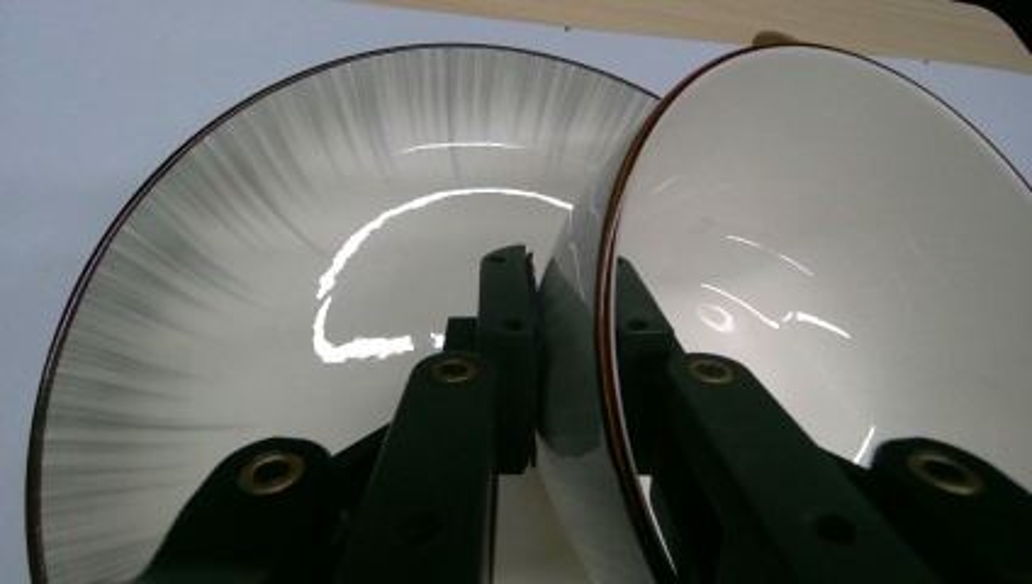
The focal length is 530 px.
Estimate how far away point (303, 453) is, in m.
0.06
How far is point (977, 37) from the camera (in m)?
0.37
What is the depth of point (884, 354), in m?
0.15
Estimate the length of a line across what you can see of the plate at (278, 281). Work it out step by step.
Real size: about 14.1 cm
Edge pixels: (33, 545), (507, 49)
Size in pixels = sqrt((507 - 33)^2 + (545 - 49)^2) = 686 px
